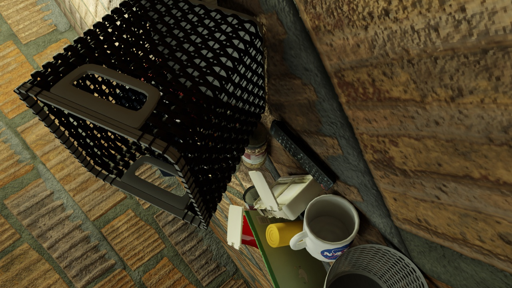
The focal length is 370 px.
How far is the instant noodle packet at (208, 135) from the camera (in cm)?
92.7
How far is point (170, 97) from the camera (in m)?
0.85
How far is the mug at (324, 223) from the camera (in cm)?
64.7
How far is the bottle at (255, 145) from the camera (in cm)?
77.0
